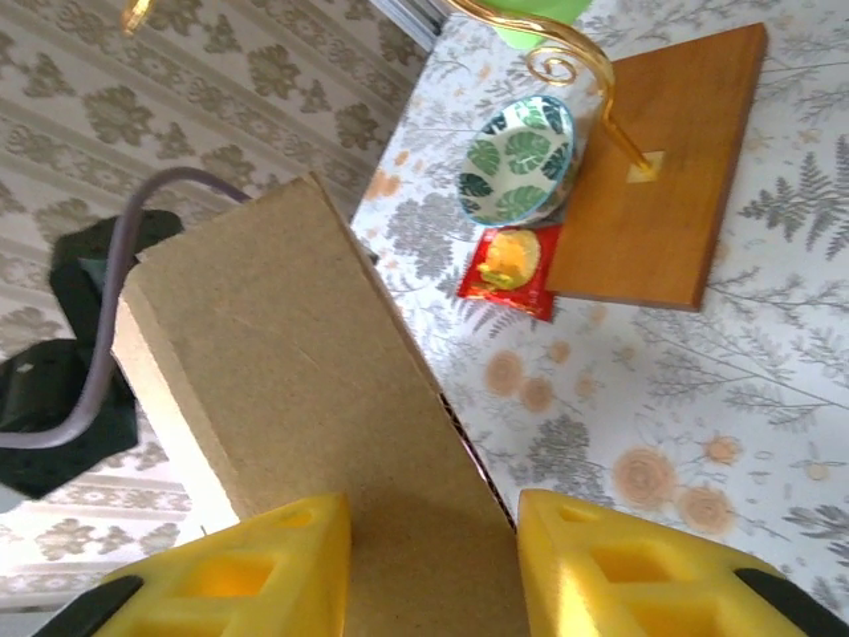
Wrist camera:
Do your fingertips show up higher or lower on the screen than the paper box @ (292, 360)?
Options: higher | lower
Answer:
lower
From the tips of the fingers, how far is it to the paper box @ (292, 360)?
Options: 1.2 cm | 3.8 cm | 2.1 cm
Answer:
3.8 cm
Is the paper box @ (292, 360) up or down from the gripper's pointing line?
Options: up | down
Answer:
up
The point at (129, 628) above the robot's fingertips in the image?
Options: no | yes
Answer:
no
